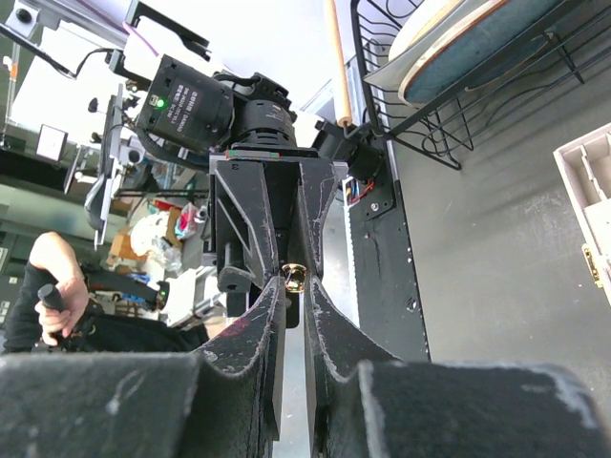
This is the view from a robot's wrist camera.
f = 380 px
Which one is less deep in the scene, the spot at pixel (96, 227) or the spot at pixel (234, 330)?
Answer: spot at pixel (234, 330)
What distance separates the spot at pixel (37, 174) from the camera? I need it in cm.
Answer: 395
ok so the spot at pixel (71, 221) and the spot at pixel (243, 257), which one is further away from the camera in this shot
Answer: spot at pixel (71, 221)
Order the spot at pixel (133, 202) and the spot at pixel (194, 205) by distance to the camera: which is closest?
Answer: spot at pixel (194, 205)
How much distance lies between the spot at pixel (194, 205) and the spot at pixel (37, 174), point to point? I need it in cm.
Answer: 179
